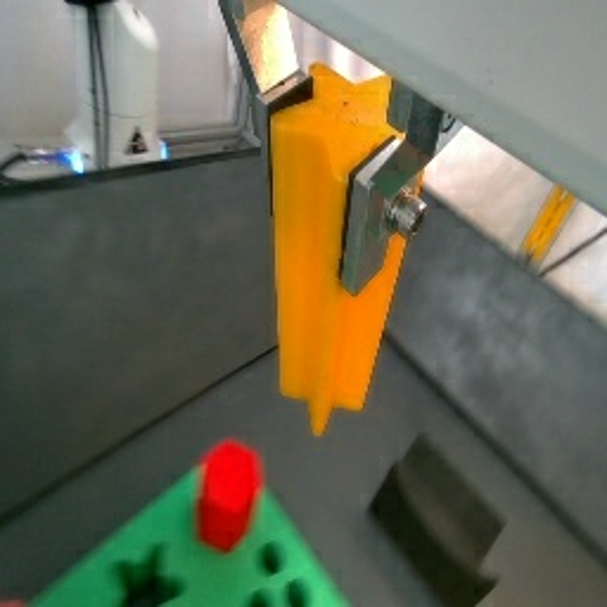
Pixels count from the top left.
Query: What distance is pixel [432, 224] from the camera at? Round it.
Result: 65 cm
Query: Depth reading at pixel [439, 473]? Round it.
Result: 46 cm
Query: depth from camera for pixel [190, 468]
Round it.
Result: 41 cm
